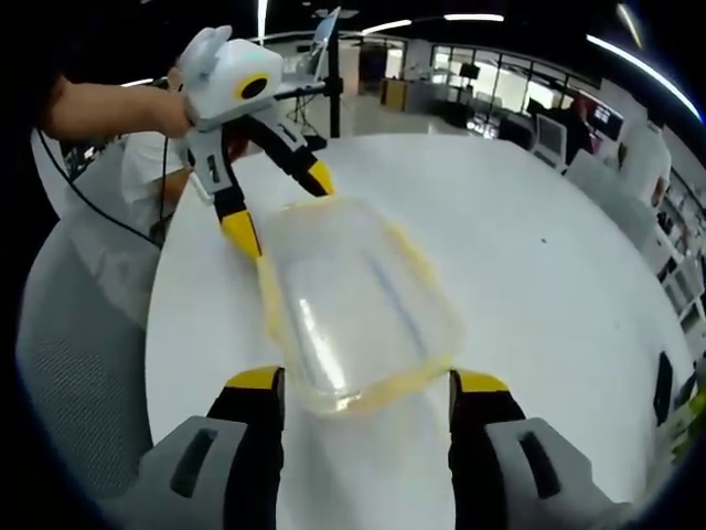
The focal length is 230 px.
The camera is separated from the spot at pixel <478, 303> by 9 in.
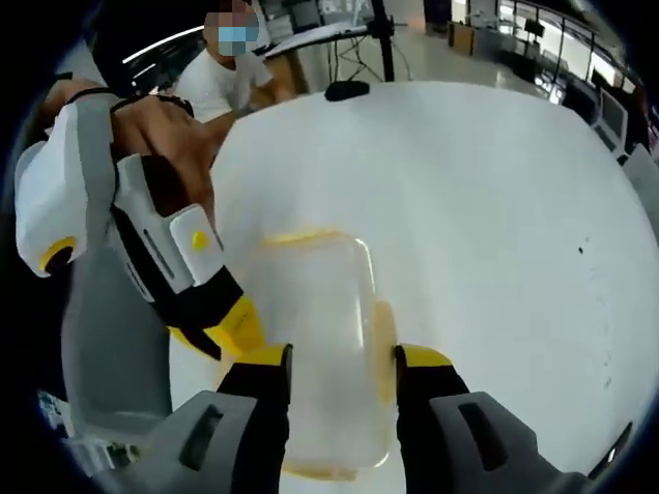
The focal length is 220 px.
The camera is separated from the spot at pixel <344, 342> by 7 in.
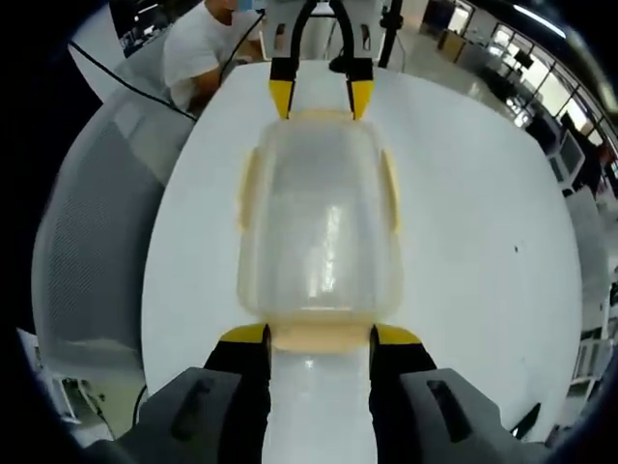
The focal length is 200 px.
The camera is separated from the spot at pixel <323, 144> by 8 in.
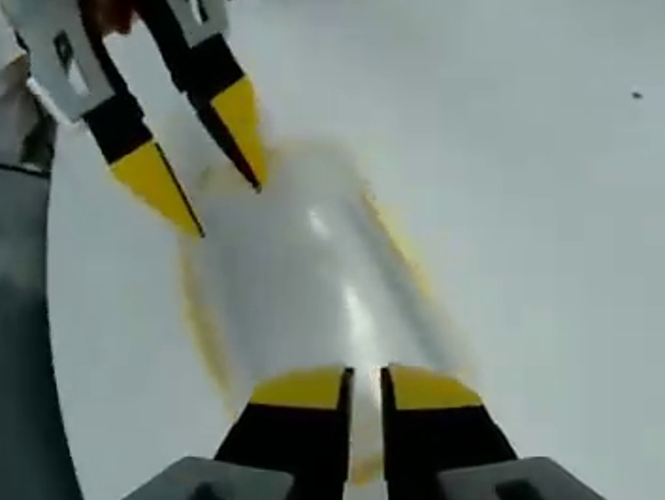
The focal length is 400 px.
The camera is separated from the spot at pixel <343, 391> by 4 in.
